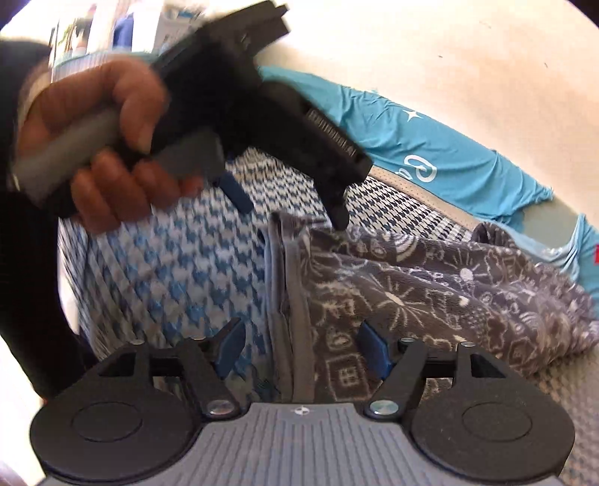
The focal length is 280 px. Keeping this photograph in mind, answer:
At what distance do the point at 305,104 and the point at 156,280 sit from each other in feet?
0.528

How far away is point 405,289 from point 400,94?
60.6 centimetres

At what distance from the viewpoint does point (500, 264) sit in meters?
0.270

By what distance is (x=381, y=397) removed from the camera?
6.0cm

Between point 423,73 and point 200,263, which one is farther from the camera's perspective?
point 423,73

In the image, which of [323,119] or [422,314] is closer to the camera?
[323,119]

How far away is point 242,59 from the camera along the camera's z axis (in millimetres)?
108

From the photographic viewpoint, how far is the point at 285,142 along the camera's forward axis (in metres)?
0.150

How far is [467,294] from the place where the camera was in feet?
0.708

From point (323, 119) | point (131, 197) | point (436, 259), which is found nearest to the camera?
point (131, 197)

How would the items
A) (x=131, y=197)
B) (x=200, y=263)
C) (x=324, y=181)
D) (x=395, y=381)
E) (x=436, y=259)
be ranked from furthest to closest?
(x=436, y=259), (x=200, y=263), (x=324, y=181), (x=131, y=197), (x=395, y=381)

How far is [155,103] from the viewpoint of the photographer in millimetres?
98

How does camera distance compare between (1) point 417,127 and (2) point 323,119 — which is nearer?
(2) point 323,119

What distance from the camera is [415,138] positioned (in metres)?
0.523

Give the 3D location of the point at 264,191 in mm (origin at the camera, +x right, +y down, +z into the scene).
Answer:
(-48, -89, 358)

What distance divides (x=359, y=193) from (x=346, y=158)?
0.311 meters

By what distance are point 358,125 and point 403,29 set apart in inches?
13.01

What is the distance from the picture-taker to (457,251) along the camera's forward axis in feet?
0.881

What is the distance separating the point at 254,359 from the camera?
16.0 centimetres

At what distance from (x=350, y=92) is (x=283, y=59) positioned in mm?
331

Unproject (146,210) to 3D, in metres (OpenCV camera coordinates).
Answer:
(-0.078, -0.025, 0.125)

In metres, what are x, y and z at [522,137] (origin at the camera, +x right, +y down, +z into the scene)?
(0.508, -0.279, 0.444)

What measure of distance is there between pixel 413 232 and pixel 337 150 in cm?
27.4
